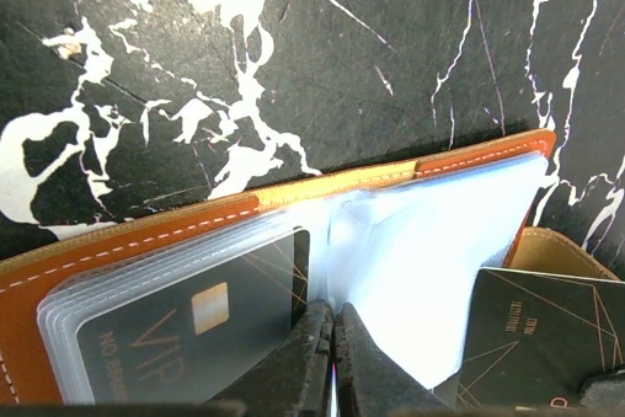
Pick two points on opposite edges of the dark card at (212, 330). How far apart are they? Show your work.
Actual size ≈ 5.1 cm
Endpoints: (89, 384), (306, 290)
Size in the image = sqrt((306 - 89)^2 + (384 - 290)^2) = 236 px
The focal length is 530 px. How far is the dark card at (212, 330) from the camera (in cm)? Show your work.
Distance = focal length * actual size / size in the image = 530 * 5.1 / 236 = 11.5 cm
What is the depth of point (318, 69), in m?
0.110
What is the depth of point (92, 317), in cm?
9.7
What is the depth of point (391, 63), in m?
0.120
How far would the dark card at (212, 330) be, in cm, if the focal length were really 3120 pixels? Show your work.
Distance = focal length * actual size / size in the image = 3120 * 5.1 / 236 = 67.4 cm
